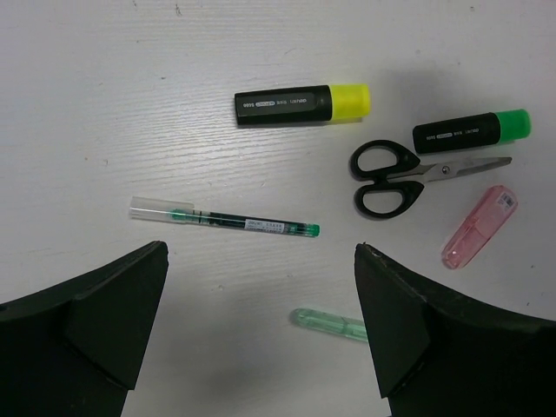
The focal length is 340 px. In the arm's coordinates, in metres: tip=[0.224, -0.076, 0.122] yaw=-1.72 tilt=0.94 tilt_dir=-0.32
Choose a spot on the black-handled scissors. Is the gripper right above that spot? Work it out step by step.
Black-handled scissors: at (391, 178)
Where the gripper would land: (232, 239)
Gap right in the picture ≈ 0.131 m
Gap up in the picture ≈ 0.049 m
Picture right, in the arm's axes = (cos(yaw), sin(yaw)) = (cos(-1.72), sin(-1.72)) = (-0.149, -0.989)
Picture up, in the arm's axes = (-sin(yaw), cos(yaw)) = (0.989, -0.149)
Move = gap right × picture right + gap up × picture up = 0.131 × (-0.149, -0.989) + 0.049 × (0.989, -0.149) = (0.029, -0.137) m
New position = tip + move = (0.224, -0.076) + (0.029, -0.137) = (0.253, -0.213) m
Length of the move = √(0.029² + (-0.137)²) = 0.140 m
Lined up (within 0.02 m)? 0.140 ≥ 0.02, so no
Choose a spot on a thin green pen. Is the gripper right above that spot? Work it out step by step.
Thin green pen: at (225, 218)
Where the gripper would land: (232, 239)
Gap right in the picture ≈ -0.005 m
Gap up in the picture ≈ 0.016 m
Picture right, in the arm's axes = (cos(yaw), sin(yaw)) = (cos(-1.72), sin(-1.72)) = (-0.149, -0.989)
Picture up, in the arm's axes = (-sin(yaw), cos(yaw)) = (0.989, -0.149)
Move = gap right × picture right + gap up × picture up = -0.005 × (-0.149, -0.989) + 0.016 × (0.989, -0.149) = (0.017, 0.003) m
New position = tip + move = (0.224, -0.076) + (0.017, 0.003) = (0.241, -0.073) m
Length of the move = √(0.017² + 0.003²) = 0.017 m
Lined up (within 0.02 m)? 0.017 < 0.02, so yes
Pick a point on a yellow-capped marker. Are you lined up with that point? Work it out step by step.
Yellow-capped marker: at (301, 103)
Where the gripper would land: (232, 239)
Gap right in the picture ≈ 0.049 m
Gap up in the picture ≈ 0.102 m
Picture right, in the arm's axes = (cos(yaw), sin(yaw)) = (cos(-1.72), sin(-1.72)) = (-0.149, -0.989)
Picture up, in the arm's axes = (-sin(yaw), cos(yaw)) = (0.989, -0.149)
Move = gap right × picture right + gap up × picture up = 0.049 × (-0.149, -0.989) + 0.102 × (0.989, -0.149) = (0.094, -0.064) m
New position = tip + move = (0.224, -0.076) + (0.094, -0.064) = (0.318, -0.140) m
Length of the move = √(0.094² + (-0.064)²) = 0.114 m
Lined up (within 0.02 m)? 0.114 ≥ 0.02, so no
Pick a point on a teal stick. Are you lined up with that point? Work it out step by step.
Teal stick: at (327, 324)
Where the gripper would land: (232, 239)
Gap right in the picture ≈ 0.069 m
Gap up in the picture ≈ -0.063 m
Picture right, in the arm's axes = (cos(yaw), sin(yaw)) = (cos(-1.72), sin(-1.72)) = (-0.149, -0.989)
Picture up, in the arm's axes = (-sin(yaw), cos(yaw)) = (0.989, -0.149)
Move = gap right × picture right + gap up × picture up = 0.069 × (-0.149, -0.989) + (-0.063) × (0.989, -0.149) = (-0.073, -0.059) m
New position = tip + move = (0.224, -0.076) + (-0.073, -0.059) = (0.151, -0.135) m
Length of the move = √((-0.073)² + (-0.059)²) = 0.094 m
Lined up (within 0.02 m)? 0.094 ≥ 0.02, so no
